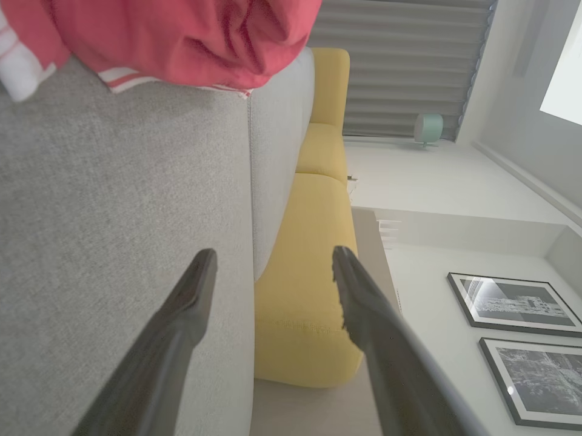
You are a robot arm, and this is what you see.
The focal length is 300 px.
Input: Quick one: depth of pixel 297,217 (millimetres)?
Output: It's about 1291 millimetres away.
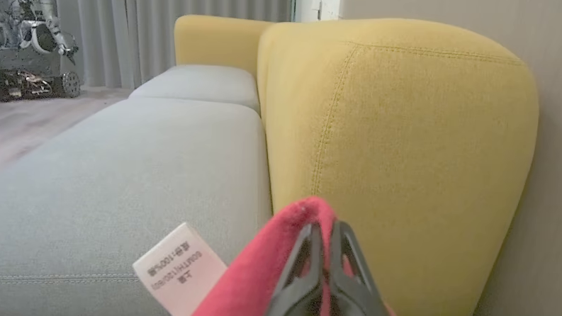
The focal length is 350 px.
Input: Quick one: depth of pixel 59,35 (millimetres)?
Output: It's about 3012 millimetres away.
